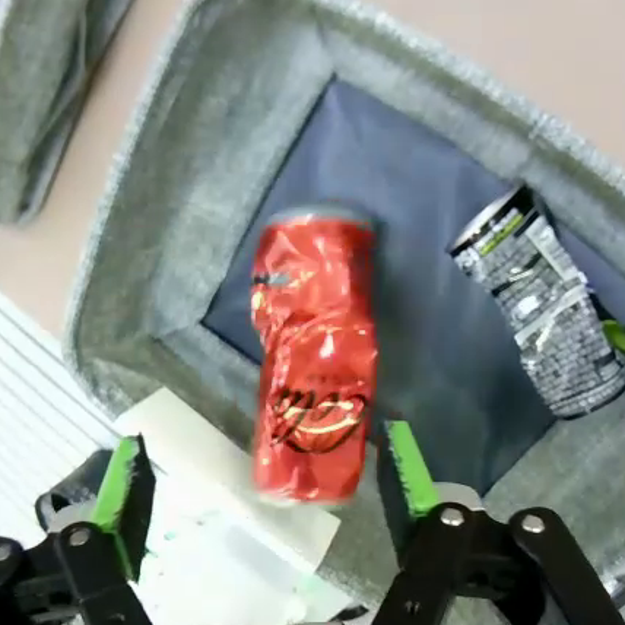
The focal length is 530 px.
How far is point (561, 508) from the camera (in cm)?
23.9
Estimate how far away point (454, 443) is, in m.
0.28
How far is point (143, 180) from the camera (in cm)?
23.6
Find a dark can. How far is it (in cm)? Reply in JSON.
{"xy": [543, 321], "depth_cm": 21.2}
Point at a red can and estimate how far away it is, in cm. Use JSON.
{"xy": [314, 358], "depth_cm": 21.7}
